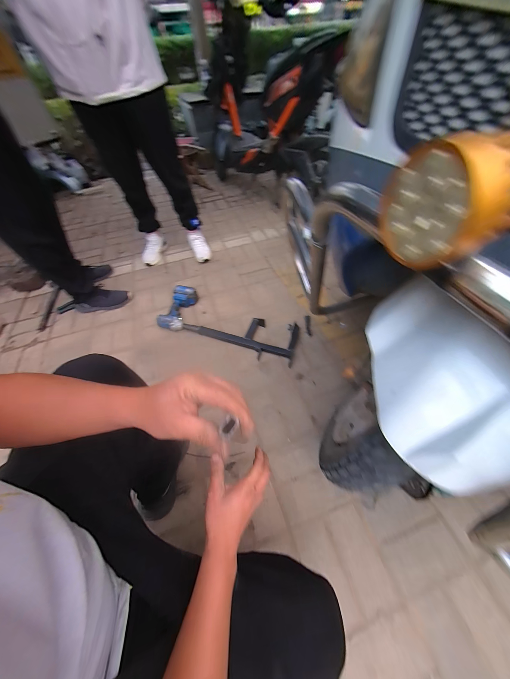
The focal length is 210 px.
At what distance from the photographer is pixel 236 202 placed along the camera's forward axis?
180.3 centimetres

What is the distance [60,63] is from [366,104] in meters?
1.036

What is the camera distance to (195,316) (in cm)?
104.7

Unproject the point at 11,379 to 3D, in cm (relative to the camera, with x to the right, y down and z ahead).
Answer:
(-29.9, 5.0, 26.5)

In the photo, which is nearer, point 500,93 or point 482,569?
point 500,93

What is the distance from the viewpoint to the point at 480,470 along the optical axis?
0.795 feet

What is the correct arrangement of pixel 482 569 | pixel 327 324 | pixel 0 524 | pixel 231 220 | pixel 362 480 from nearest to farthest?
1. pixel 0 524
2. pixel 362 480
3. pixel 482 569
4. pixel 327 324
5. pixel 231 220

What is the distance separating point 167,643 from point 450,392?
47.2 centimetres

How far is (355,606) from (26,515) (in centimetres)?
68.8

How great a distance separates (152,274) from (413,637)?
5.326ft

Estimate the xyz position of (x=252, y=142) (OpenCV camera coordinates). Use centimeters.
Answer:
(-2.0, -156.5, 170.2)

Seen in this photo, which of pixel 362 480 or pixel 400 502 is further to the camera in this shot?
pixel 400 502

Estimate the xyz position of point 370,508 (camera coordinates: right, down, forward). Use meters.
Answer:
(0.316, 0.462, 0.589)

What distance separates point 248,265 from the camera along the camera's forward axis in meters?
1.294

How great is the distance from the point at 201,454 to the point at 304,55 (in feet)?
6.206

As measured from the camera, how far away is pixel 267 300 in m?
1.072

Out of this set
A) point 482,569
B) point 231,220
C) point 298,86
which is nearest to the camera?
point 482,569

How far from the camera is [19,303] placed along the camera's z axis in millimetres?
1179

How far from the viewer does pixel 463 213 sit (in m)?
0.115

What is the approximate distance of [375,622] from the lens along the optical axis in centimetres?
47.3

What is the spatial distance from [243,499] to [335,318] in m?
0.851

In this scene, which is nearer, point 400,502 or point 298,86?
point 400,502

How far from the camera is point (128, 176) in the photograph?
108.1 centimetres
